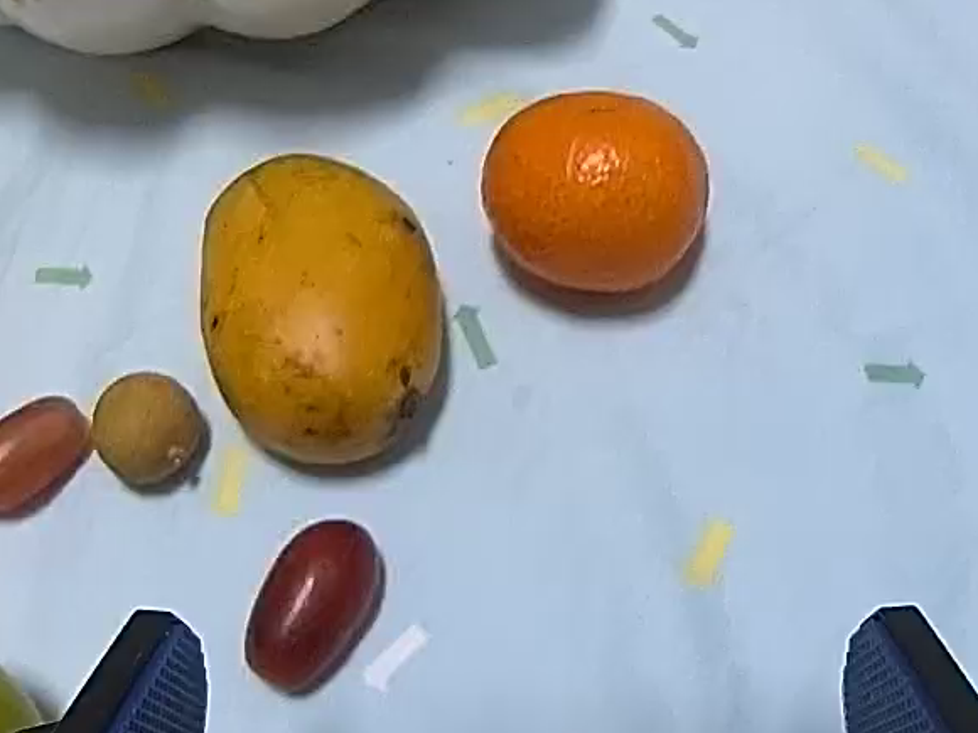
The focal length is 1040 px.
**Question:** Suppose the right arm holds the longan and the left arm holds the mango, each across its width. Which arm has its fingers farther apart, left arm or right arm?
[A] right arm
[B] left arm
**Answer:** [B] left arm

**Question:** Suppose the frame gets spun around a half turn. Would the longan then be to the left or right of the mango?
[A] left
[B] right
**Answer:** [B] right

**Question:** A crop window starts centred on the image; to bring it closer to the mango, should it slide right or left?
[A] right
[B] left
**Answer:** [B] left

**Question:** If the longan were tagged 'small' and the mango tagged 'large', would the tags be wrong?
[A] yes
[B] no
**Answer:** [B] no

